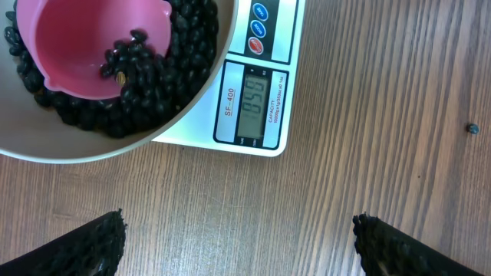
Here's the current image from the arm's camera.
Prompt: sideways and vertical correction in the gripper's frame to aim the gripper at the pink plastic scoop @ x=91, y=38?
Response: left 4.0 inches, up 2.4 inches

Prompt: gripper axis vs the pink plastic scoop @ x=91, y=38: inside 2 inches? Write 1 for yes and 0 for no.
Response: 0

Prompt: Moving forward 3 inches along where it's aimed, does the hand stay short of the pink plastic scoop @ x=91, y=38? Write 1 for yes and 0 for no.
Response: 1

